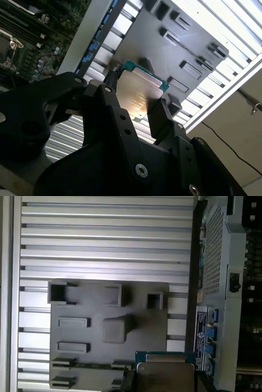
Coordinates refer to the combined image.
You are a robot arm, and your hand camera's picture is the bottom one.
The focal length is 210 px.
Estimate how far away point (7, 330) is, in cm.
40.2
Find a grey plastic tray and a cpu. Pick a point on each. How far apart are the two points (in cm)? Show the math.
Grey plastic tray: at (109, 335), depth ≈ 24.9 cm
Cpu: at (164, 389), depth ≈ 15.6 cm
Difference in the image plane ≈ 6.7 cm
Depth difference = 24.9 - 15.6 = 9.3 cm
Total distance = sqrt(difference in the image plane^2 + depth difference^2) = sqrt(6.7^2 + 9.3^2) = 11.5 cm
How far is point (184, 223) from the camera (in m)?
0.379
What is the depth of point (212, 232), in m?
0.285
